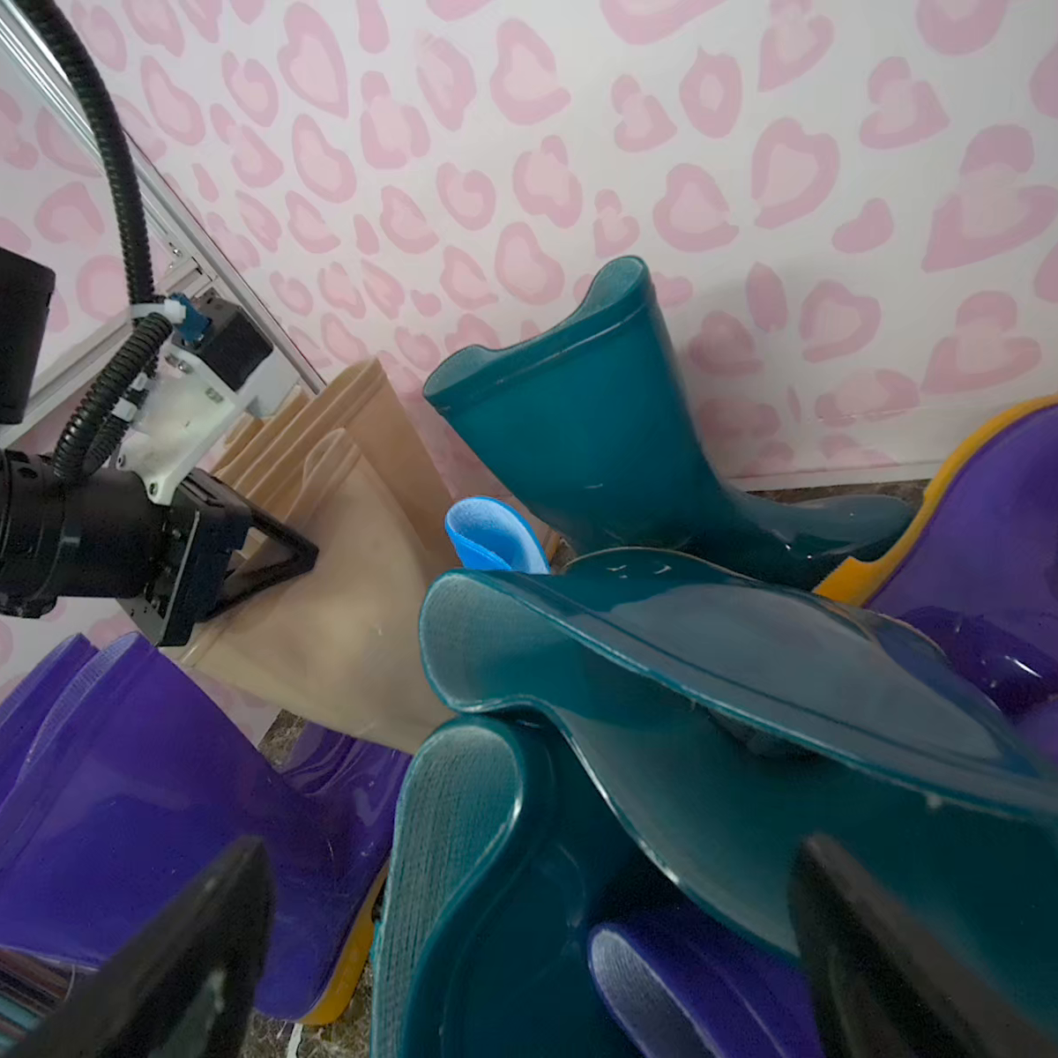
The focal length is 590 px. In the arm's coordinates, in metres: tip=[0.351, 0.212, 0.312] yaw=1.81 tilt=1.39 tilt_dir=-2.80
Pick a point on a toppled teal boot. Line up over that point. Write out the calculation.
Toppled teal boot: at (569, 413)
Where the gripper would land: (711, 1021)
Error right in the picture ≈ -0.016 m
Error up in the picture ≈ 0.286 m
Picture right, in the arm's axes = (cos(yaw), sin(yaw)) = (cos(1.81), sin(1.81)) = (-0.237, 0.972)
Picture up, in the arm's axes = (-sin(yaw), cos(yaw)) = (-0.972, -0.237)
Move = error right · picture right + error up · picture up = -0.016 · (-0.237, 0.972) + 0.286 · (-0.972, -0.237) = (-0.274, -0.083) m
Target = tip + move = (0.351, 0.212) + (-0.274, -0.083) = (0.077, 0.129) m
Length of the move = √((-0.274)² + (-0.083)²) = 0.286 m
Already lined up (within 0.02 m)? 0.286 ≥ 0.02, so no
